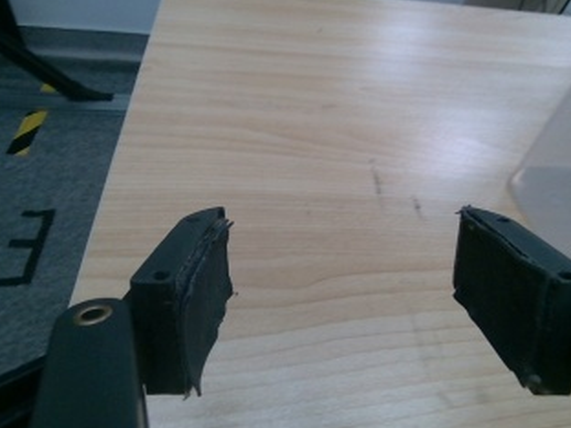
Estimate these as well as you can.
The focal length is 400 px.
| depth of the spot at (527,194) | 22.3 cm |
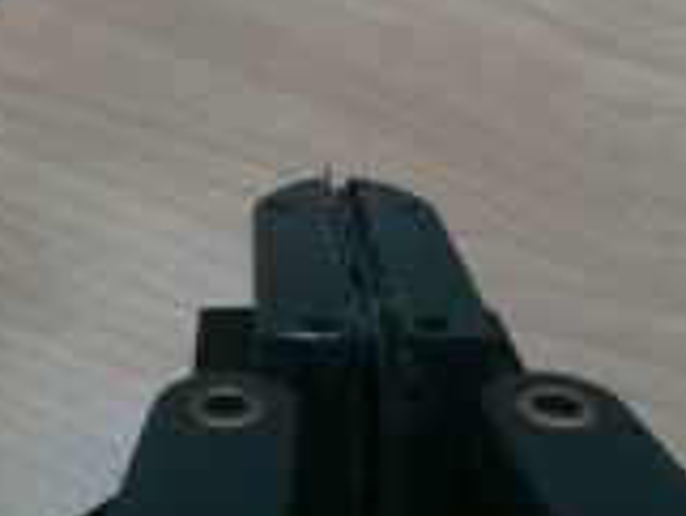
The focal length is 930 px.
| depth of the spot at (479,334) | 8.2 cm |
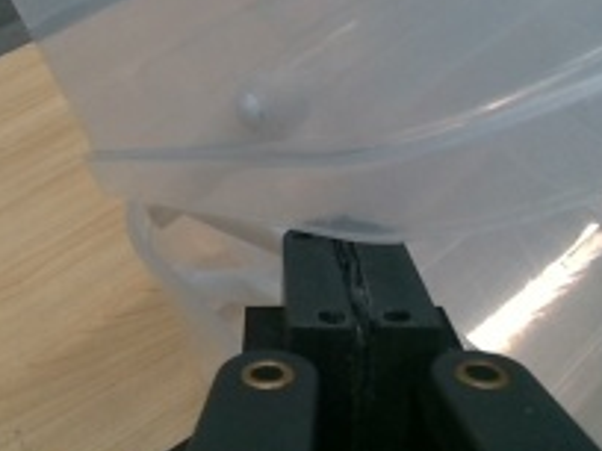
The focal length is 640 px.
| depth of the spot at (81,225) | 34.1 cm |
